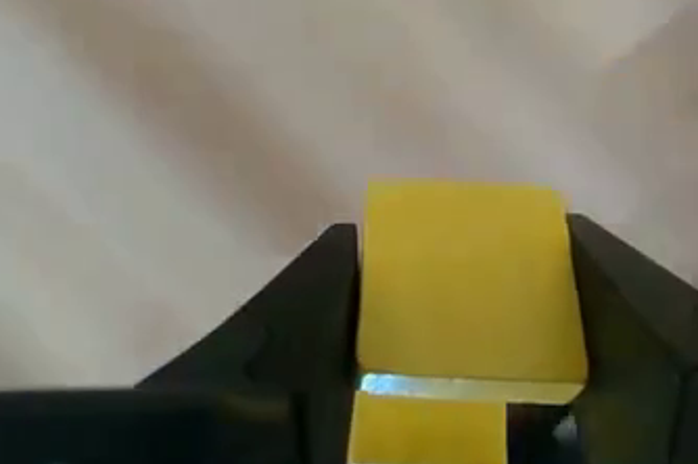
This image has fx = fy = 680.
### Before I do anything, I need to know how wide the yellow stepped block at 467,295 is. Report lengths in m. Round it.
0.03 m

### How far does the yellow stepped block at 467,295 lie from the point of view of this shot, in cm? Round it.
9 cm

